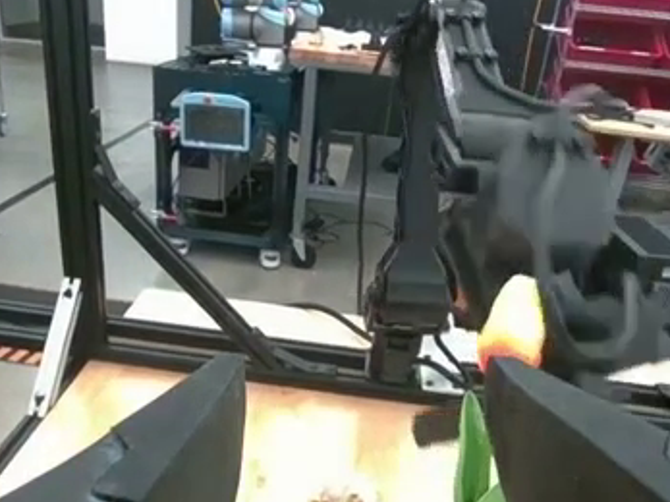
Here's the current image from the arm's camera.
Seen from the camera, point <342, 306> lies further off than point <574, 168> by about 7.5 ft.
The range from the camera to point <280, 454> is 2.0 ft.
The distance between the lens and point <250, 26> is 8.5 ft.
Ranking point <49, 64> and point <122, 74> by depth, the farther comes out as point <122, 74>.
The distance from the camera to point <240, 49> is 8.6 ft.
